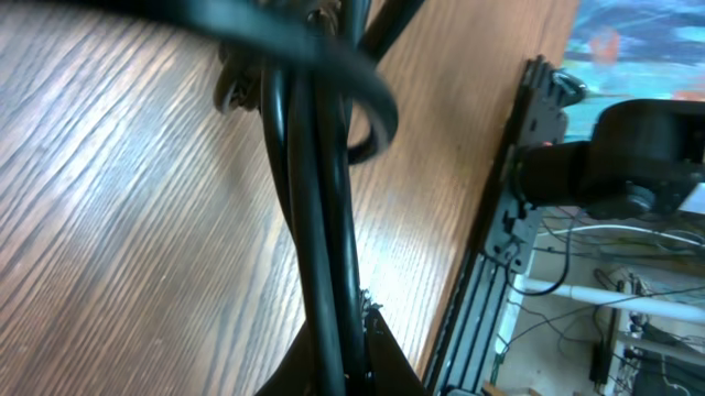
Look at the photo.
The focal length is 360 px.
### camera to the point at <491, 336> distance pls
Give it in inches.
14.5 in

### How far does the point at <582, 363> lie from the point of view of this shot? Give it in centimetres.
192.2 cm

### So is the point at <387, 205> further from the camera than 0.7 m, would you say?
no

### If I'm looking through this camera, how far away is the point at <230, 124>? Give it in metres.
0.267 m

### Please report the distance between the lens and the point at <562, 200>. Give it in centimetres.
32.8 cm

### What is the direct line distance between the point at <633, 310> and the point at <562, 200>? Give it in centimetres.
135.8 cm

